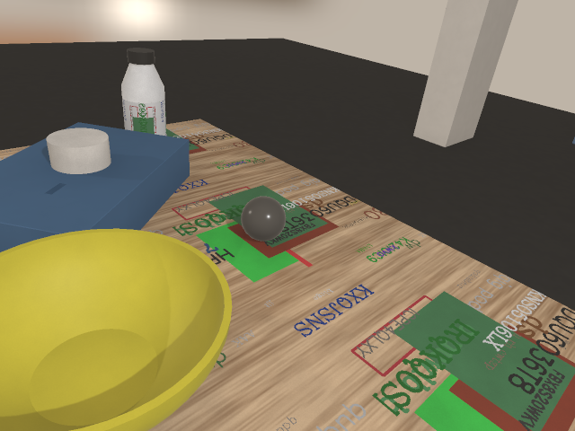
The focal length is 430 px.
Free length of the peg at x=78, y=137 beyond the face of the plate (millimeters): 26
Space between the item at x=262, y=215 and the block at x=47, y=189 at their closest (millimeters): 92
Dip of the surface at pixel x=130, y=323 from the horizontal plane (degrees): 34
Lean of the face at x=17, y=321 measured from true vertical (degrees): 45
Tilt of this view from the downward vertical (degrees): 60
